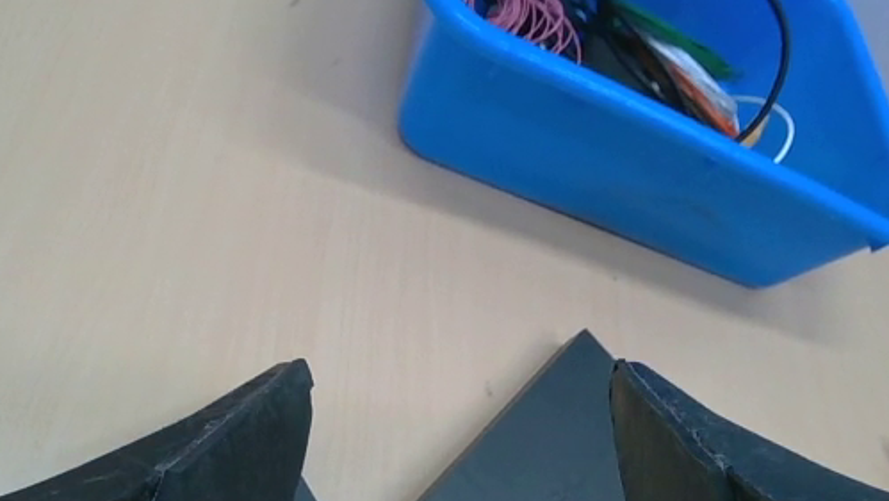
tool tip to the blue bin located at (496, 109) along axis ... 25.0 cm.
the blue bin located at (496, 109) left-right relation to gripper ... Right.
